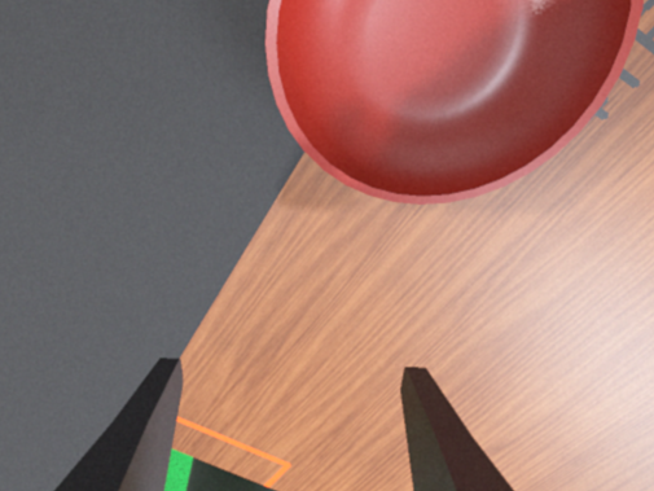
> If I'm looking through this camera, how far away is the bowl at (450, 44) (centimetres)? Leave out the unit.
15.7
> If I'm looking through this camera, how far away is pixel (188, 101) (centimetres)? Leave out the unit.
16.5
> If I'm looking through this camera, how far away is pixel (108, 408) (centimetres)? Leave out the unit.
24.7
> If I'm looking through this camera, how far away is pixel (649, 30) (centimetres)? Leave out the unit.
16.4
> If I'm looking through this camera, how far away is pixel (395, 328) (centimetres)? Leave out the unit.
22.6
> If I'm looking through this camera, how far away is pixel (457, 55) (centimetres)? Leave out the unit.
15.9
